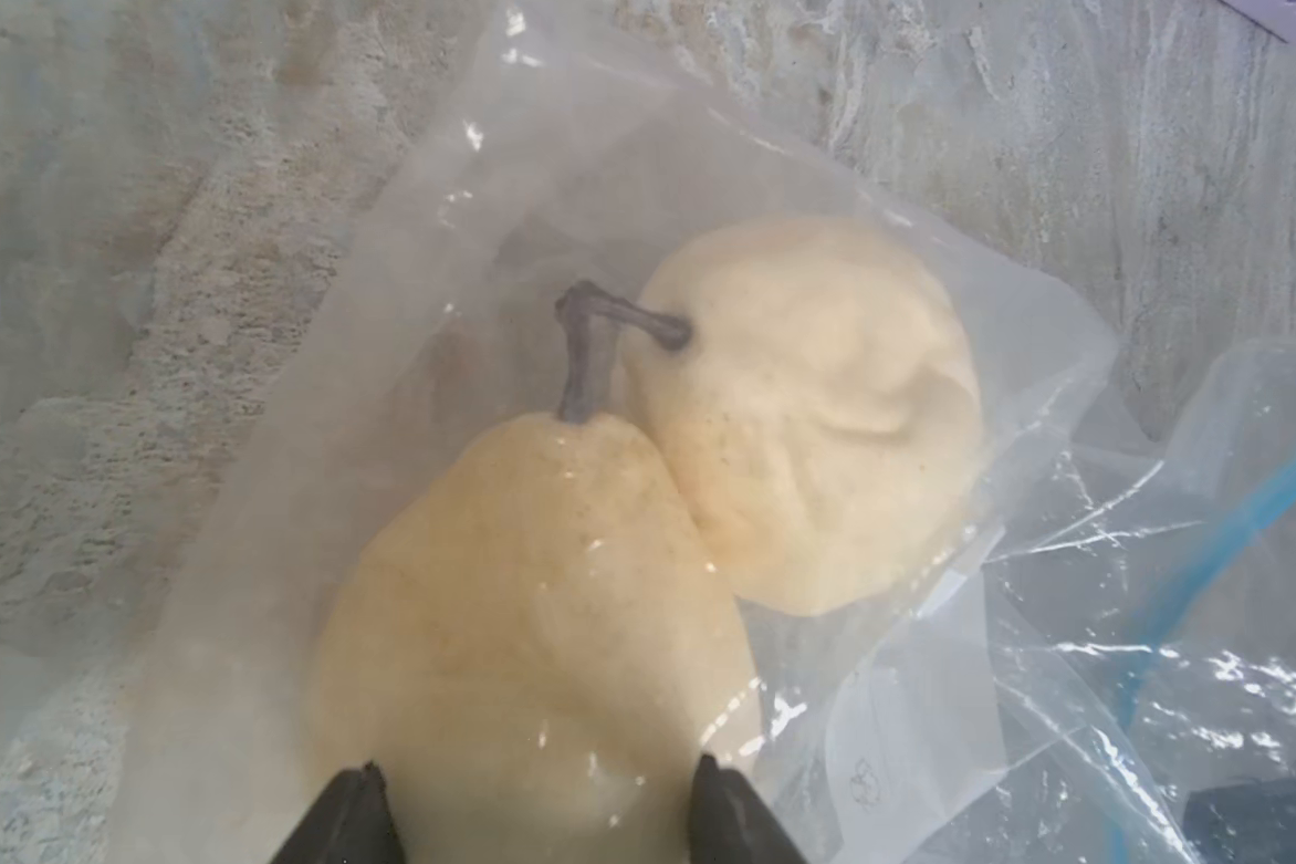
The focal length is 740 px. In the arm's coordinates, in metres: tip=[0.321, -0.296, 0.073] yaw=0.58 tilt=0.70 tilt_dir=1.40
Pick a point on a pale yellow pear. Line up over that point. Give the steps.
Pale yellow pear: at (520, 656)
Going straight down, the gripper lands at: (543, 793)
Error right in the picture: about -0.007 m
Error up in the picture: about 0.019 m
Picture right, in the arm's axes = (cos(yaw), sin(yaw)) = (cos(0.58), sin(0.58)) = (0.836, 0.548)
Picture up, in the arm's axes = (-sin(yaw), cos(yaw)) = (-0.548, 0.836)
Move = error right * picture right + error up * picture up = -0.007 * (0.836, 0.548) + 0.019 * (-0.548, 0.836) = (-0.016, 0.012) m
Goal = tip + move = (0.321, -0.296) + (-0.016, 0.012) = (0.305, -0.284) m
Distance to move = sqrt((-0.016)^2 + 0.012^2) = 0.02000 m
Lined up already (within 0.02 m)? 0.02000 >= 0.02, so no
